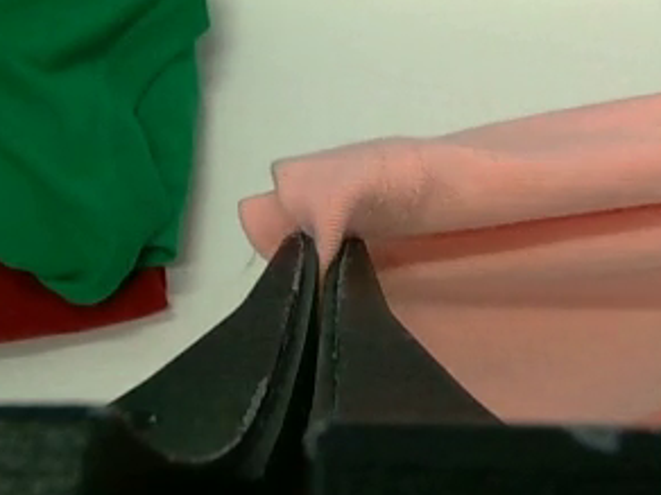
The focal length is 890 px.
### I'd like the distance from the camera to point (182, 93).
417 millimetres

### Estimate how far from the lens point (580, 80) is.
479 millimetres

### distance from camera to point (232, 127)?
451 millimetres

